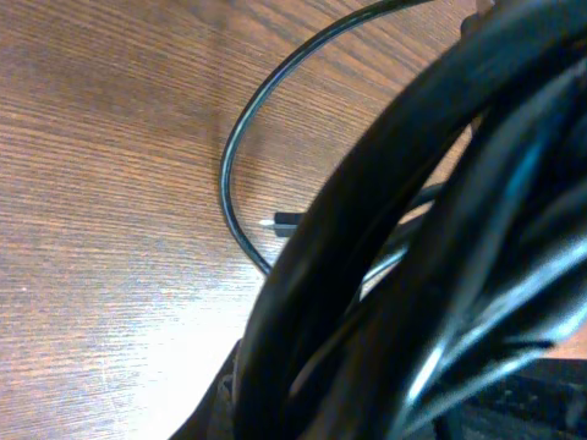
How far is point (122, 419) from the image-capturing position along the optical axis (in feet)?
0.652

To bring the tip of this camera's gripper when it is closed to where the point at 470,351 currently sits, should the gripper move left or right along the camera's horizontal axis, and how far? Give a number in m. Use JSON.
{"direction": "right", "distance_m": 0.030}

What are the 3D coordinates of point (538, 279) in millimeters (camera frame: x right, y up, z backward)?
(36, -9, -59)

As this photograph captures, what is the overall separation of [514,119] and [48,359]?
197 mm

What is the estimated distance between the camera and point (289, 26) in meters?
0.201

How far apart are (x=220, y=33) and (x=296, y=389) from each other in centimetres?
16.7

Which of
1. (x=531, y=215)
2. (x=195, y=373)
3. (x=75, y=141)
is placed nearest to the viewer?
(x=531, y=215)

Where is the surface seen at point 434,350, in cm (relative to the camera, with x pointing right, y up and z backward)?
(2.1, -1.9, -5.8)

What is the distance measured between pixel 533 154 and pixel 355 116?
0.188 m

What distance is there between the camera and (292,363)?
0.065m

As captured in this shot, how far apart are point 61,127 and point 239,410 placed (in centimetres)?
14.3

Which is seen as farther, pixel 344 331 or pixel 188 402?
pixel 188 402

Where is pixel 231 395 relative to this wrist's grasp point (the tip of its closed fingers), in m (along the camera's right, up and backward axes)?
(-0.008, 0.004, 0.028)

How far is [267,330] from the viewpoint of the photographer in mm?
65

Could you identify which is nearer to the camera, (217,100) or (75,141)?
(75,141)

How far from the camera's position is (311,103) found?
0.716 ft

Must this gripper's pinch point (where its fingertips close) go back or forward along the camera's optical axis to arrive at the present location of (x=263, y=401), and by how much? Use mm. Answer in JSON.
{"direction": "back", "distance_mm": 29}

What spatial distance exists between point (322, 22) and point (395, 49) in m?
0.057

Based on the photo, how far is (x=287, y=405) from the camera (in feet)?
0.216

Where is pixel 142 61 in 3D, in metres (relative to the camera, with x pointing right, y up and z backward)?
(-0.064, 0.067, -0.167)

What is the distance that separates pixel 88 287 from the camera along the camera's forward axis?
17.5 centimetres

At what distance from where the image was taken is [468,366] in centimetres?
6.2

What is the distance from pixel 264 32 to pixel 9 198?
0.135m

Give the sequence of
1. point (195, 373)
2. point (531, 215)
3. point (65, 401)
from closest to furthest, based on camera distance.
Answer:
point (531, 215), point (65, 401), point (195, 373)

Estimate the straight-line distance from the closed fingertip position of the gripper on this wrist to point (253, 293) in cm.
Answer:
13.2

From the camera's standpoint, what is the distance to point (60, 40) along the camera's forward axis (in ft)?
0.490

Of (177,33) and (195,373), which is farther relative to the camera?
(195,373)
